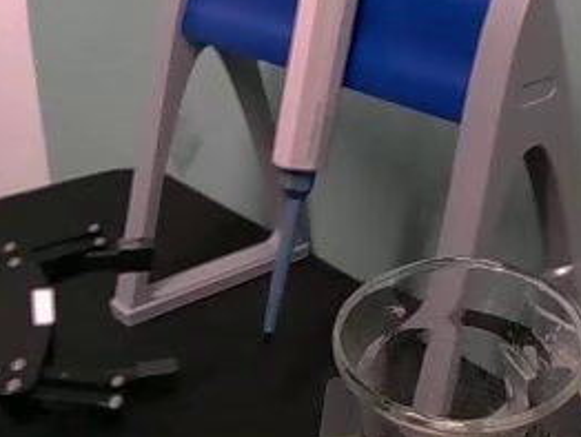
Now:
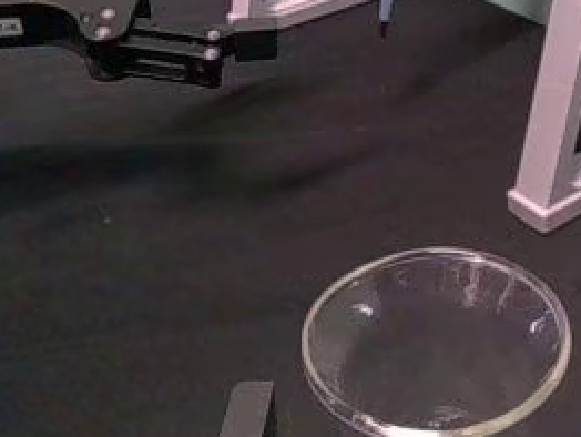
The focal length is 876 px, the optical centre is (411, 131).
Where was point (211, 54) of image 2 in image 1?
[115, 402]
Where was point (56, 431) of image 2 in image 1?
out of view
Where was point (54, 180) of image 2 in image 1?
out of view
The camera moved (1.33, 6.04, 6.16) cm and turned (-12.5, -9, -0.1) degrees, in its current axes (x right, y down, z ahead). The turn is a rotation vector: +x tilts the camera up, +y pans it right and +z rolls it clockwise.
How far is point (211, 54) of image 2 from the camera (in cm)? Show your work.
Same point in image 1: (115, 402)
Lens distortion: small
Corrected for the turn = (115, 402) rotated by (12.5, 9, 0.1) degrees = (271, 196)
Disparity in y = 196 − 54 = 142 px
Pixels from centre = 196 − 131 = 65 px
Depth = (focal length × move down − pixels from centre × move ahead) ÷ disparity = (876 × 6.04 − 65 × 6.16) ÷ 142 = (5291.04 − 400.4) ÷ 142 = 4890.64 ÷ 142 = 34.4 cm
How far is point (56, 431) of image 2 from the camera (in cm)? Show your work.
Same point in image 1: out of view, so can't triangulate
Depth by eye ≈ 31.6 cm
